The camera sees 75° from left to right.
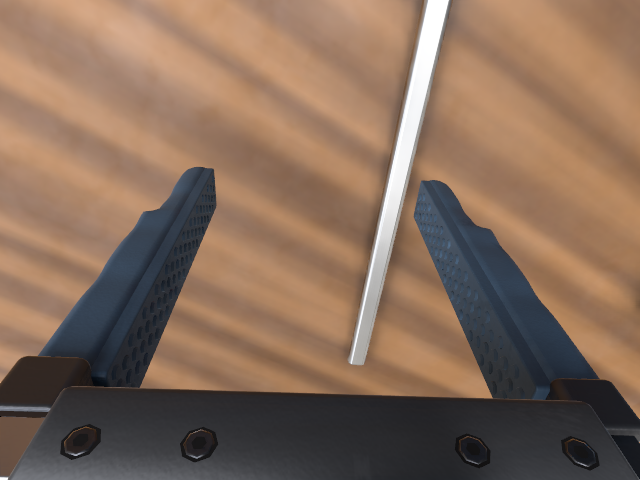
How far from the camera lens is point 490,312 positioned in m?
0.101

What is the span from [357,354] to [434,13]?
0.867ft

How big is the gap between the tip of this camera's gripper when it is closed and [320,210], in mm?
131

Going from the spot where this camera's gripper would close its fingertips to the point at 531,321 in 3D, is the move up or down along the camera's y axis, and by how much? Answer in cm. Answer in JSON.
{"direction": "down", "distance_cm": 3.8}

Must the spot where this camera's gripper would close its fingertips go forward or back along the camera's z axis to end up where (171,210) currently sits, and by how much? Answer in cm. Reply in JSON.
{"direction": "back", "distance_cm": 4.0}

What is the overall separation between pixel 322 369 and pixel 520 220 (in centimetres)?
21.5

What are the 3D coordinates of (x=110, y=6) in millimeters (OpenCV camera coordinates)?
(-115, -129, 228)

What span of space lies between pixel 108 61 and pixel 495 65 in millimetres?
229

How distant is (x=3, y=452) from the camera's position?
0.060m

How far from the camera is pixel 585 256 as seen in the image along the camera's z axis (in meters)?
0.324

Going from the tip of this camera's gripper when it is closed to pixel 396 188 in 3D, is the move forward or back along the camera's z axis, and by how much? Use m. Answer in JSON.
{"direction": "forward", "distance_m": 0.111}

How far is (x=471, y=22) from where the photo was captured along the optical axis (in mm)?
235

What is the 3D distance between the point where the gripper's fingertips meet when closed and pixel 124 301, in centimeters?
9.3

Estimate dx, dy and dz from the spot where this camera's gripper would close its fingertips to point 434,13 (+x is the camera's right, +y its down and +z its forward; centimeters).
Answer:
(6.3, -10.3, 5.6)

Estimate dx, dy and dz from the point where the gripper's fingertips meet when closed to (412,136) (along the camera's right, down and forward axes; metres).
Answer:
(0.059, -0.046, 0.092)

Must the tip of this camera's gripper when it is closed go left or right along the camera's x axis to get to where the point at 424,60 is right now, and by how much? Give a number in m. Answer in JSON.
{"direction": "right", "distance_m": 0.061}

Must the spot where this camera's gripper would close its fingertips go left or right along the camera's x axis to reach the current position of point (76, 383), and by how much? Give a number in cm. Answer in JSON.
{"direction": "left", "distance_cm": 4.1}

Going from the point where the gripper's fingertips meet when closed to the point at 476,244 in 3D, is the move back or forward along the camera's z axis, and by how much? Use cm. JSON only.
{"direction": "back", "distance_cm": 4.4}

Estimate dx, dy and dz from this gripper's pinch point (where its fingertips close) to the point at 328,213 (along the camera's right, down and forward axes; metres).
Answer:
(0.007, 0.000, 0.132)

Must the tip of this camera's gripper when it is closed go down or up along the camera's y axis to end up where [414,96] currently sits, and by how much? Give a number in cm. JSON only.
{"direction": "up", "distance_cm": 6.7}
